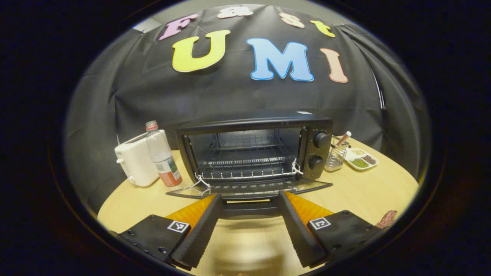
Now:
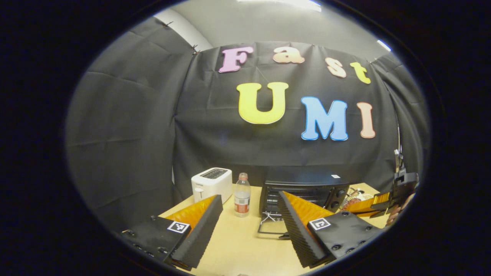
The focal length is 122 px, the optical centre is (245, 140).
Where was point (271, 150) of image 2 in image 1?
[212, 99]
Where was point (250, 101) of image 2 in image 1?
[185, 53]
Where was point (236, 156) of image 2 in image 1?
[174, 114]
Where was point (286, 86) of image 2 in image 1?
[227, 32]
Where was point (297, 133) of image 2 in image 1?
[245, 75]
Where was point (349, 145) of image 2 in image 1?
[317, 88]
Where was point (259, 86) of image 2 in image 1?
[196, 38]
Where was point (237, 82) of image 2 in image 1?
[174, 42]
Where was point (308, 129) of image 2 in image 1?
[259, 68]
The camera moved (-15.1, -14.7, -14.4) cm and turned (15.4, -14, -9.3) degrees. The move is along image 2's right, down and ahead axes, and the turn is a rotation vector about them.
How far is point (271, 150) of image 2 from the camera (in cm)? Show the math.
Match in image 1: (212, 99)
Lens distortion: too large to triangulate
Estimated depth ≈ 75.3 cm
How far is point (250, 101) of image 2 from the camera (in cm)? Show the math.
Match in image 1: (185, 53)
Lens distortion: too large to triangulate
Estimated depth ≈ 77.3 cm
